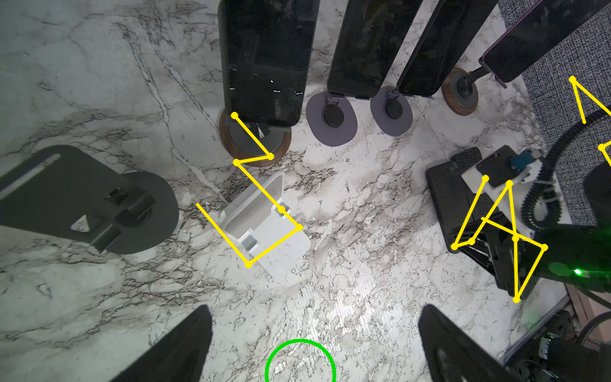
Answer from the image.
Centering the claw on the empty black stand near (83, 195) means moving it 168 mm to the left and 18 mm up.
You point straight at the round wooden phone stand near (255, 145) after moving 74 mm to the left and 17 mm up.
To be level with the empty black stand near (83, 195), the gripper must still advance 80 mm.
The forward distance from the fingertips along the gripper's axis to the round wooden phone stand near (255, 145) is 217 mm.
